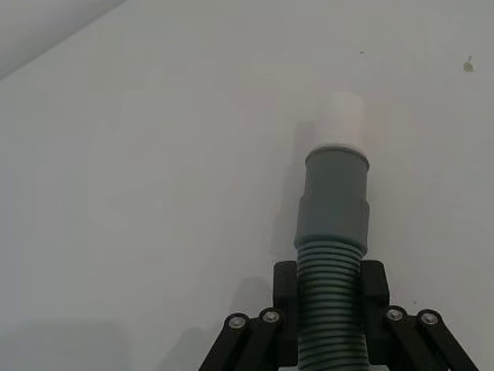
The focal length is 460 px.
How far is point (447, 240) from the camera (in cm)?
17.8
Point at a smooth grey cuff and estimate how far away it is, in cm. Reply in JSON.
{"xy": [335, 193], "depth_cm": 16.7}
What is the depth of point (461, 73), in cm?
21.8
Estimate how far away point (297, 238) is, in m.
0.16
